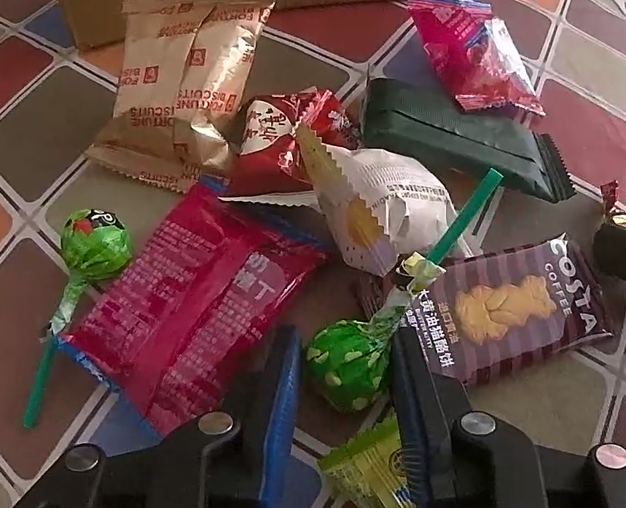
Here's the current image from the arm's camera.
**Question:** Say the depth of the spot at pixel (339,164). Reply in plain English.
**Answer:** The z-distance from the camera to the spot at pixel (339,164) is 4.9 in.

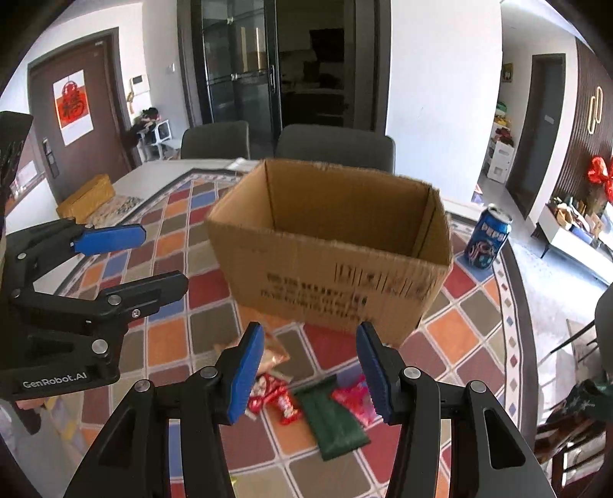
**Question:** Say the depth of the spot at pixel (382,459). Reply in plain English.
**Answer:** The z-distance from the camera to the spot at pixel (382,459) is 6.9 in.

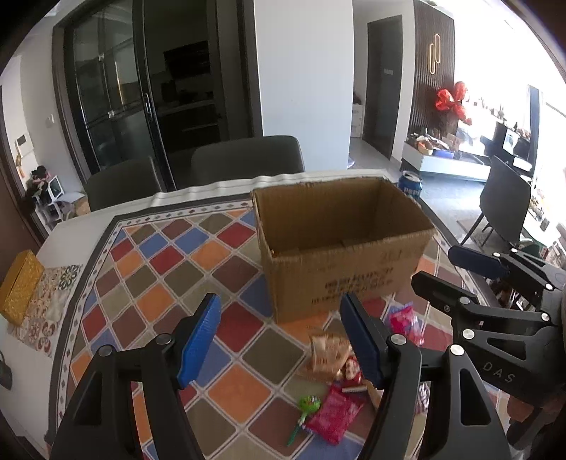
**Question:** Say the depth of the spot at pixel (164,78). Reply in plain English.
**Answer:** The z-distance from the camera to the spot at pixel (164,78) is 88.5 in.

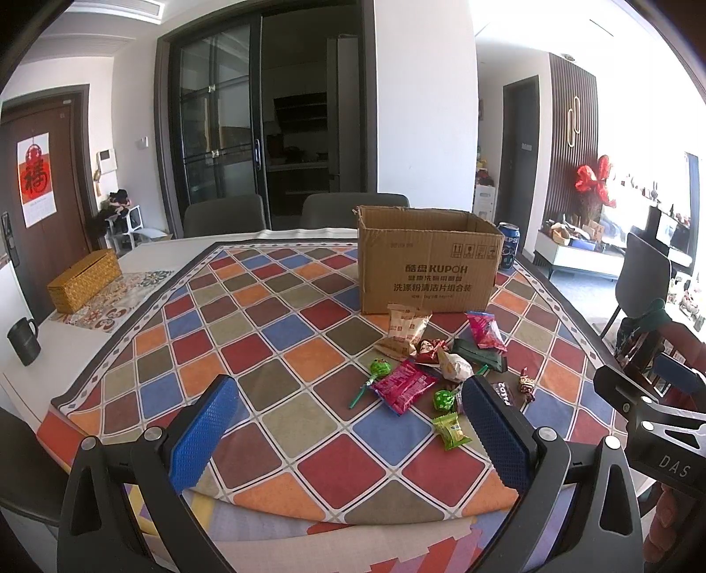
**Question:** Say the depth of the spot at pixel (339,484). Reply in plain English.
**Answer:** The z-distance from the camera to the spot at pixel (339,484) is 8.6 in.

